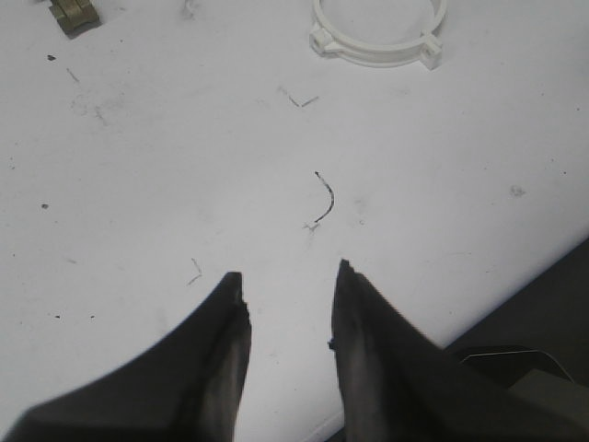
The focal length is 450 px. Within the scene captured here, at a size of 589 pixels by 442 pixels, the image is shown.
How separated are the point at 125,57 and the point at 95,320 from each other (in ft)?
0.74

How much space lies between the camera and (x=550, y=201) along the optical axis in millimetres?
331

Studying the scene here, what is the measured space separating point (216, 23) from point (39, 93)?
164 millimetres

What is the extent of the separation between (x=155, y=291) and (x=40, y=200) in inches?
4.67

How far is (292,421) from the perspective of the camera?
0.28 meters

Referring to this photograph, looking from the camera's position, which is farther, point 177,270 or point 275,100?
point 275,100

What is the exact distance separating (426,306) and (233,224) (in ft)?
0.48

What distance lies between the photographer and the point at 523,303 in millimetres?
311

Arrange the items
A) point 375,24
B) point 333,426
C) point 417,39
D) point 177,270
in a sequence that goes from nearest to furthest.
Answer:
point 333,426, point 177,270, point 417,39, point 375,24

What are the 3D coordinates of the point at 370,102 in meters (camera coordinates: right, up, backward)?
(0.062, 0.081, -0.373)

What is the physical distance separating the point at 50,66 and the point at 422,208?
0.34 meters

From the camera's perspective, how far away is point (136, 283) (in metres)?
0.32

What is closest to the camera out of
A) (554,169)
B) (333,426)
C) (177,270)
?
(333,426)

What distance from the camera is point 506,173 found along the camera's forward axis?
13.45 inches

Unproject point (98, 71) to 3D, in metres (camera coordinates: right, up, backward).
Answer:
(-0.170, 0.112, -0.393)

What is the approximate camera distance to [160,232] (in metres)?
0.33

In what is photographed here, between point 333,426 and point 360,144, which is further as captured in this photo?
point 360,144

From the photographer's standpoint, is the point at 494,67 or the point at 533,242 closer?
the point at 533,242

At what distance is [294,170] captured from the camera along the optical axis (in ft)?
1.14

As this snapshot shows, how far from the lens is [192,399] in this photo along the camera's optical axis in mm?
65

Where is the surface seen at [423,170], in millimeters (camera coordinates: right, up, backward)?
(98, 23, -345)

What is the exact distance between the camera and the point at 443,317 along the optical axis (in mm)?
300
